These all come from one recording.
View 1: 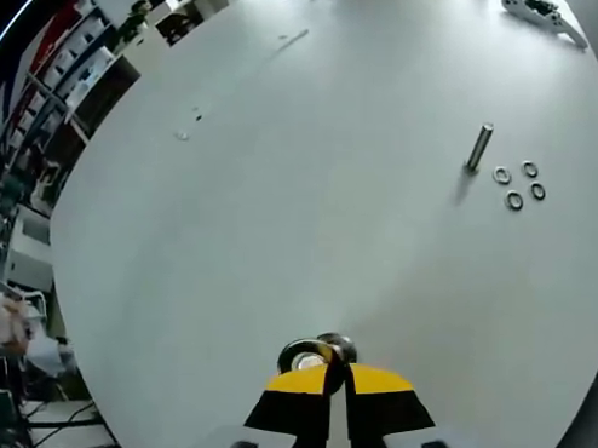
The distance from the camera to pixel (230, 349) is 20.3 cm.
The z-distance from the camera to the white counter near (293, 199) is 23.7 cm.
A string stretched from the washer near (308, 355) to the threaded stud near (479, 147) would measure 19.7 cm.
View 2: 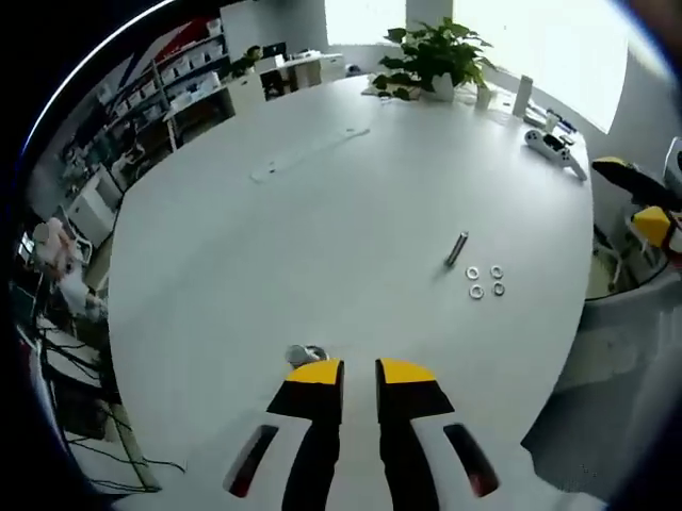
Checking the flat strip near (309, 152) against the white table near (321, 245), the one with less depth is the white table.
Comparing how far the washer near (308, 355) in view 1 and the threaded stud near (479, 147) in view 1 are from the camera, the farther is the threaded stud.
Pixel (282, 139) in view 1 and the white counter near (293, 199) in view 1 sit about 7.8 cm from each other.
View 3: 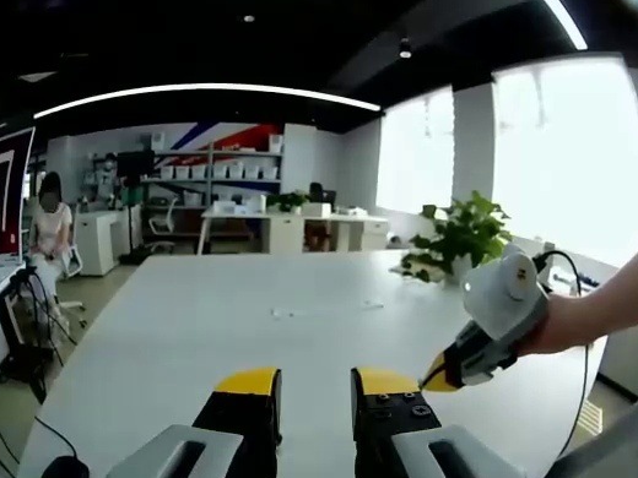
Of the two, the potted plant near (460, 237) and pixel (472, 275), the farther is the potted plant near (460, 237).
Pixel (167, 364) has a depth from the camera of 34.3 cm.
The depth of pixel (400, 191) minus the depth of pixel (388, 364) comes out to 358.5 cm.
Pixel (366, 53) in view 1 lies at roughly 30.0 cm from the camera.
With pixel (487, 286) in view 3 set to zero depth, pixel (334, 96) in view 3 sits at 364.8 cm.
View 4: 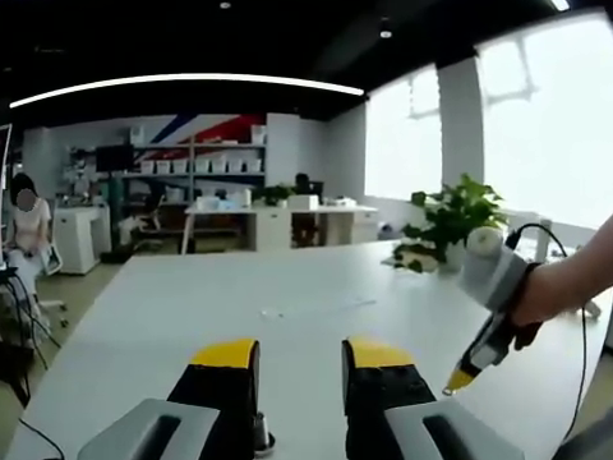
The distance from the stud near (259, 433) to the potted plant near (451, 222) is 87.2 cm.
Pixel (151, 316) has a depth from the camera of 52.5 cm.
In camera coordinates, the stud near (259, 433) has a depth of 22.1 cm.
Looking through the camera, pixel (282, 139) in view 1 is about 27.1 cm away.
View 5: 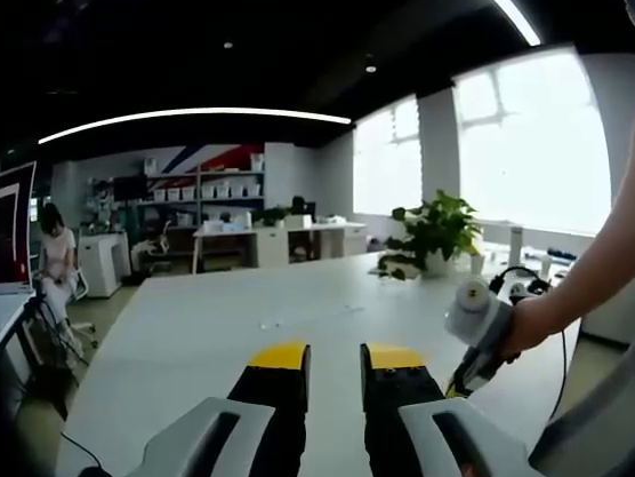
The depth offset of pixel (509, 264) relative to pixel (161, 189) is -374.7 cm.
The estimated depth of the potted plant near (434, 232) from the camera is 86.1 cm.
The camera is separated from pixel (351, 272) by 104.8 cm.
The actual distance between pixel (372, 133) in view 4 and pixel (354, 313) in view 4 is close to 431.9 cm.
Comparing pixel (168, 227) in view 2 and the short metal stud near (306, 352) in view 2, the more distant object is pixel (168, 227) in view 2.
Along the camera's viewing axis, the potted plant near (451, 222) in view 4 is 85.3 cm out.
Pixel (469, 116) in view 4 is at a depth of 228.7 cm.
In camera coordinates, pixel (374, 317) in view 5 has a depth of 60.8 cm.
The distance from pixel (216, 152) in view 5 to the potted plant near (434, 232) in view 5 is 548.3 cm.
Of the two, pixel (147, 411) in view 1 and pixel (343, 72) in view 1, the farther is pixel (343, 72) in view 1.
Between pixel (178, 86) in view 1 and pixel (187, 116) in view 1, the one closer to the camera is pixel (187, 116) in view 1.
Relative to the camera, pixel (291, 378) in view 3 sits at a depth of 36.3 cm.
